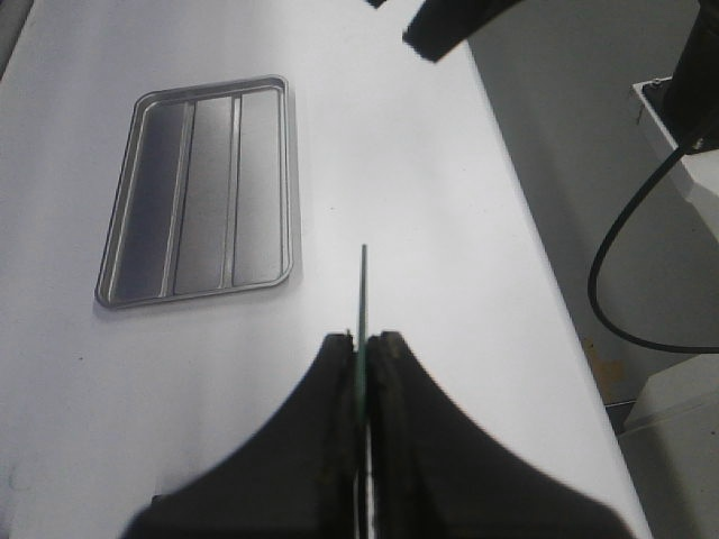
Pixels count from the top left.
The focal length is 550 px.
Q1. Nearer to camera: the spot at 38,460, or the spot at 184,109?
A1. The spot at 38,460

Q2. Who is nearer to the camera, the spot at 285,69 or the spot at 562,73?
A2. The spot at 285,69

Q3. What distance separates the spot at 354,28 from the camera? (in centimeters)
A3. 56.0 cm

